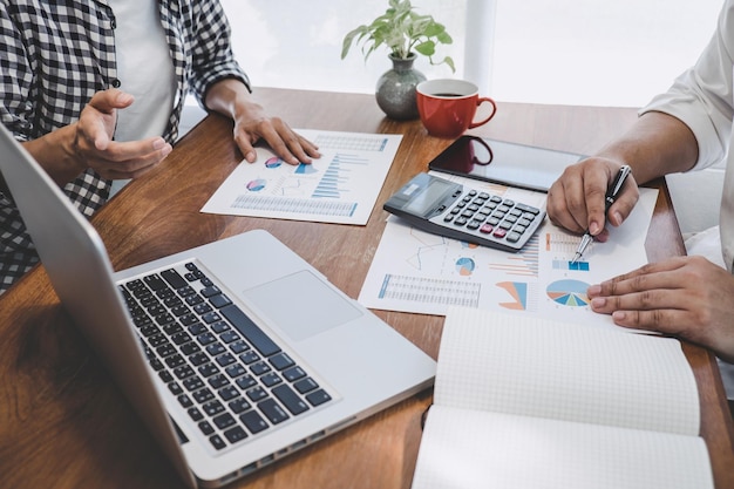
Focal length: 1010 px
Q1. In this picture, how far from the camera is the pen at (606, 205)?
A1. 40.4 in

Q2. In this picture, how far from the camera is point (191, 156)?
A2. 48.5 in

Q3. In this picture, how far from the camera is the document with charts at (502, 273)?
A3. 38.3 in

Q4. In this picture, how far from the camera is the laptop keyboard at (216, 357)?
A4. 33.6 in

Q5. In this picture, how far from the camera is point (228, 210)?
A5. 43.3 in

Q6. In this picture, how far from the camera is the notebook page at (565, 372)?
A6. 31.7 in

